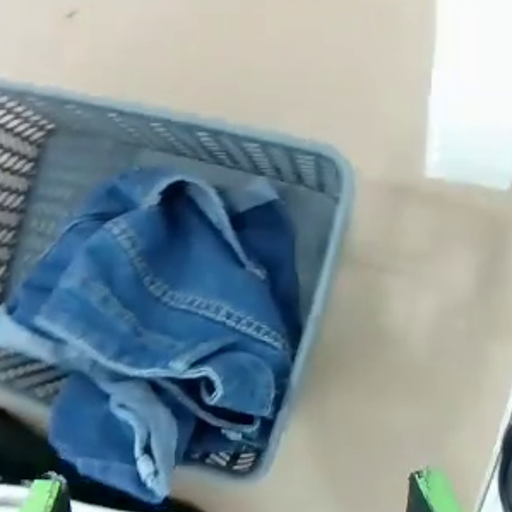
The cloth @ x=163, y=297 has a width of 21.3 centimetres.
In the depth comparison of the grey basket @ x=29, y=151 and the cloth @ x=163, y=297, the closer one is the cloth.
